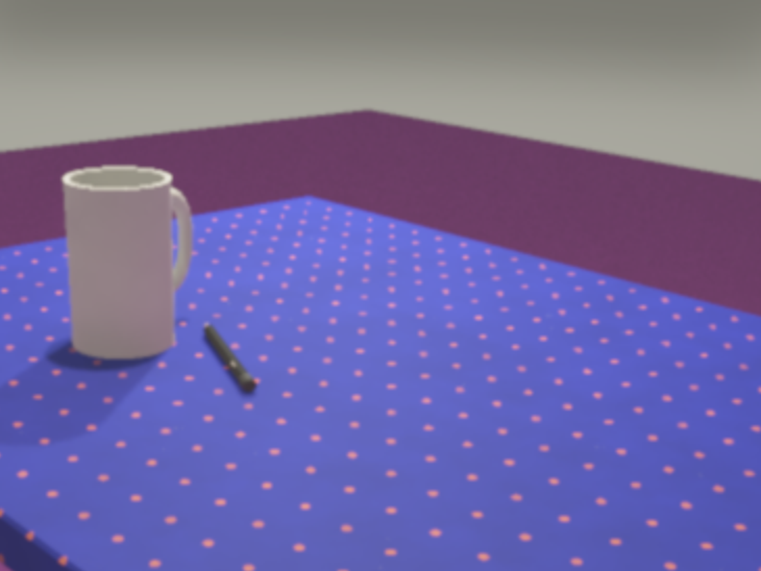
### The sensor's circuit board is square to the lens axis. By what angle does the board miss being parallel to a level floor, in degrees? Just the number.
74

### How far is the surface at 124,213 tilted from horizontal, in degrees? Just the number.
90

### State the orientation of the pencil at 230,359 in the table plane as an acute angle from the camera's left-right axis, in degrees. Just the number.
69

